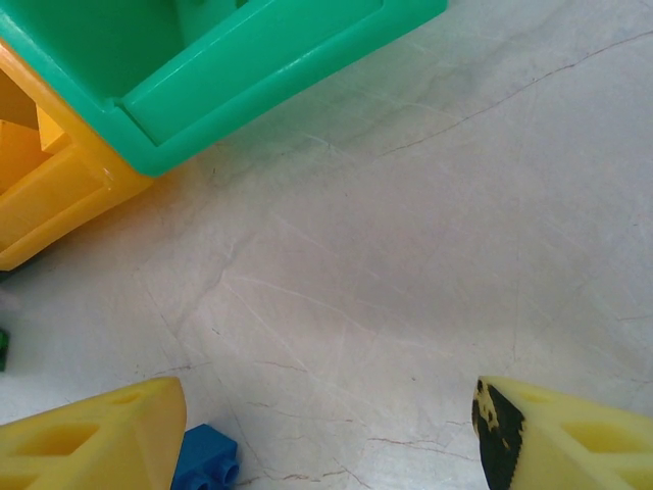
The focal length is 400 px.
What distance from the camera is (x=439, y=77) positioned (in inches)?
5.22

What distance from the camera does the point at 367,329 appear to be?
0.456 ft

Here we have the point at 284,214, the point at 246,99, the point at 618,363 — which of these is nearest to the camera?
the point at 618,363

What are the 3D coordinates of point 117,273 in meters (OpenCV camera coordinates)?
(-0.107, 0.014, 0.209)

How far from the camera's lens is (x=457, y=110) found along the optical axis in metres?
0.129

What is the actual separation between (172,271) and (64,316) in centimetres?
9.5

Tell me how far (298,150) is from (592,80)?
98mm

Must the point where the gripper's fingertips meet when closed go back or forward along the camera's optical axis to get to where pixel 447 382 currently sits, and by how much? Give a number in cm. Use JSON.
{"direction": "forward", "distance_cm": 3.2}

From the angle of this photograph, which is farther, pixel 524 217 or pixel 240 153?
pixel 240 153

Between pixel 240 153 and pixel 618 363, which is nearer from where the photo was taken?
pixel 618 363

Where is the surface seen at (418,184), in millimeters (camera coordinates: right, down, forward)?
(32, -21, 134)

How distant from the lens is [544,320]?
11.3 cm

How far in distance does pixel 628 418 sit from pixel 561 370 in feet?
0.145

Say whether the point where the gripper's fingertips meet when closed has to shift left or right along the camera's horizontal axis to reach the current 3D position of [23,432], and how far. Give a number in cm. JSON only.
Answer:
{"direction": "left", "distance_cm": 5.1}

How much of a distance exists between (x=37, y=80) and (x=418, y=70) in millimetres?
128

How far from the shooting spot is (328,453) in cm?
14.3

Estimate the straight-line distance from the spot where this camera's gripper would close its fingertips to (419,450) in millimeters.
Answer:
55

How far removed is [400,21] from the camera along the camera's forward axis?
0.109 metres

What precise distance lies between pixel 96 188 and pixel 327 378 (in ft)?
0.389

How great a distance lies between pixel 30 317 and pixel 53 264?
0.134 ft

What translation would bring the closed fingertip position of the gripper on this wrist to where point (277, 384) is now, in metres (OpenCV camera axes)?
(-0.019, 0.019, 0.063)

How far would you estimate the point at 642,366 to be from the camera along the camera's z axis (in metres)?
0.102

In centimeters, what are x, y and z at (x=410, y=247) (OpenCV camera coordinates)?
(3.0, 0.0, 13.4)

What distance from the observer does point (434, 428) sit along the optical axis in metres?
0.126

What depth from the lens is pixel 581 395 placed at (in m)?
0.108

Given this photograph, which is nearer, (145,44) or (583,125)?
(583,125)

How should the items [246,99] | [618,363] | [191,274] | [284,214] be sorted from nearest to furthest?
[618,363] → [246,99] → [284,214] → [191,274]
